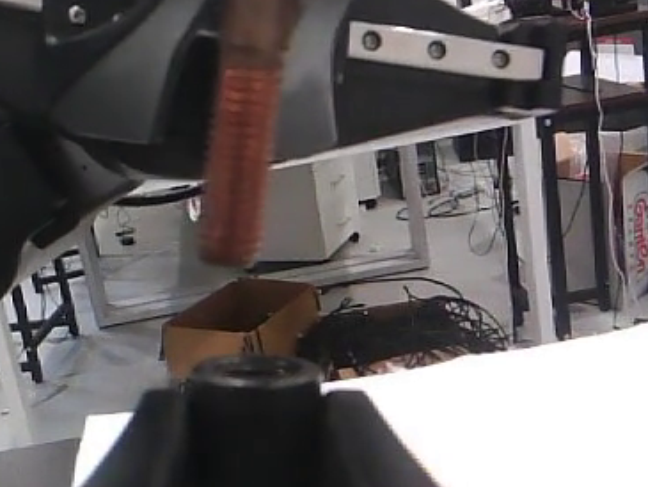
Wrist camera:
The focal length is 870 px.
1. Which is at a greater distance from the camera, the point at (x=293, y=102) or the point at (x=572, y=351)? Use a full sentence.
Of the point at (x=293, y=102) and the point at (x=572, y=351), the more distant from the viewpoint is the point at (x=572, y=351).
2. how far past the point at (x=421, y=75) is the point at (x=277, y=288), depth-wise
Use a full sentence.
Subtracting the depth of the point at (x=421, y=75) from that of the point at (x=277, y=288) gives 209.5 centimeters.
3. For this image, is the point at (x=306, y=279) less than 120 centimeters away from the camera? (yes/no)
No.
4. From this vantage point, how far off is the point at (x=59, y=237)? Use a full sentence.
From the look of it, the point at (x=59, y=237) is 28.3 centimeters from the camera.
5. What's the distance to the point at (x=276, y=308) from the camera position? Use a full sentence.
From the viewpoint of this photo, the point at (x=276, y=308) is 229.6 centimeters away.
